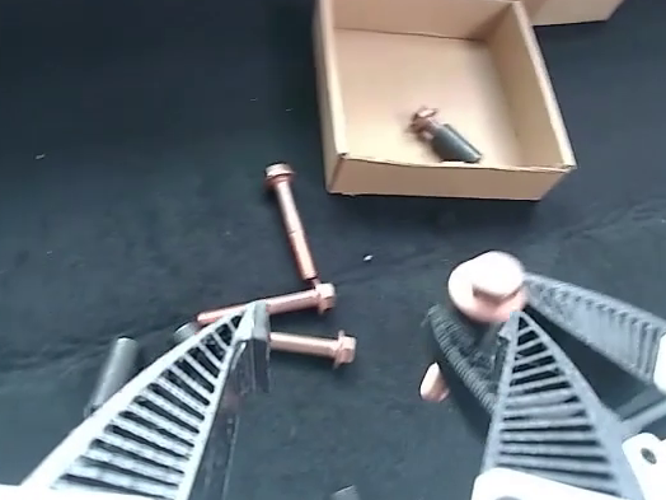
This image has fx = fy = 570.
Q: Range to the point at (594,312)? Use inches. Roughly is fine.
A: 7
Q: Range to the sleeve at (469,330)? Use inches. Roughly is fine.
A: 6
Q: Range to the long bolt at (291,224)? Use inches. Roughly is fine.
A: 13
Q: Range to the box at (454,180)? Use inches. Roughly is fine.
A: 14
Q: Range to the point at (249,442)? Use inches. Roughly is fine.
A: 11
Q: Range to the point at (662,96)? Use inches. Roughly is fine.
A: 18
